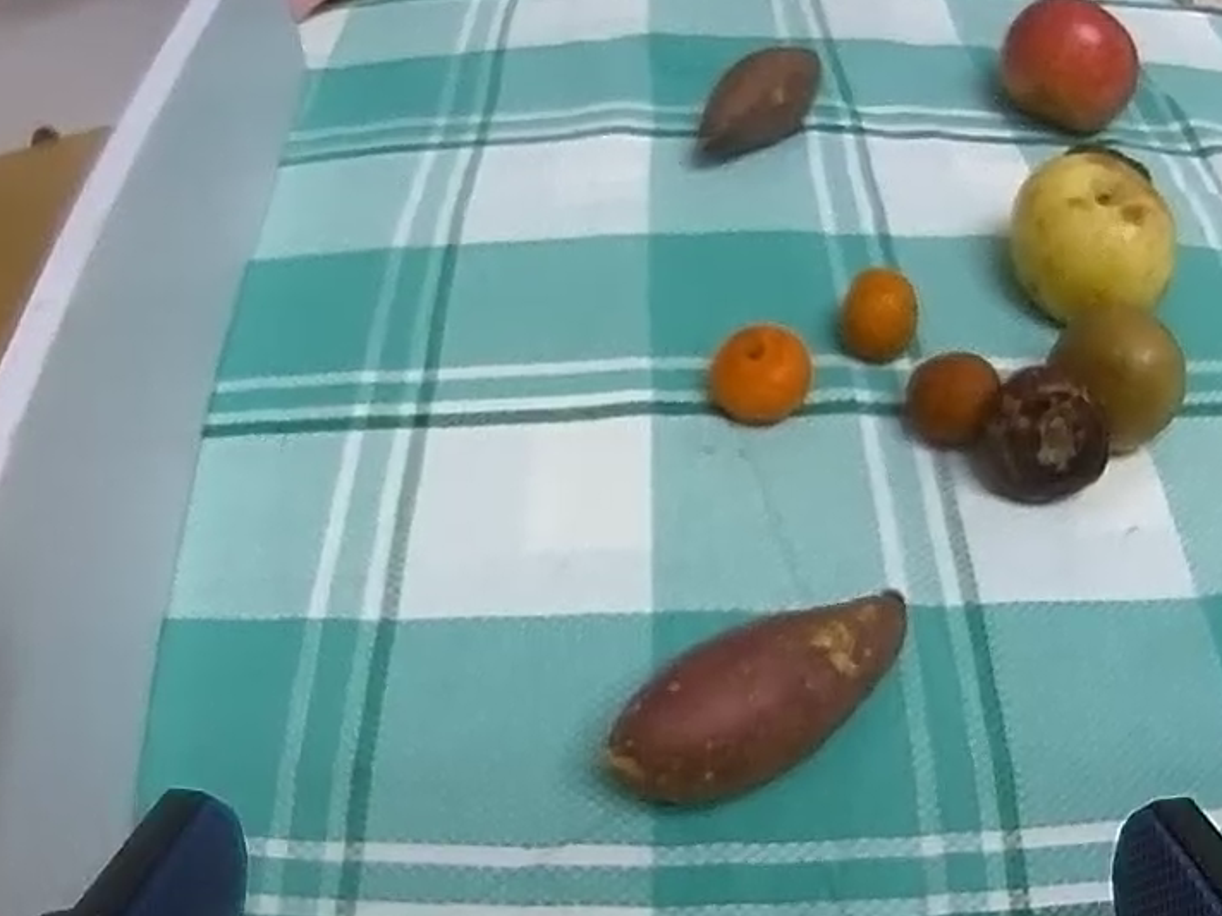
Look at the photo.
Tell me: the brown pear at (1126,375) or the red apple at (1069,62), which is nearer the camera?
brown pear
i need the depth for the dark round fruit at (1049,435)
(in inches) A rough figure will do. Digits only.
12
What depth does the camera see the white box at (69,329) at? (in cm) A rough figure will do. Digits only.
25
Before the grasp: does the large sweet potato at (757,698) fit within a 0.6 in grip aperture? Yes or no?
no
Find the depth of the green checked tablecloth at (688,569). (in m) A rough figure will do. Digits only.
0.31
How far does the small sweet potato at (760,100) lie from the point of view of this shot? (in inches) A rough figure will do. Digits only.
17
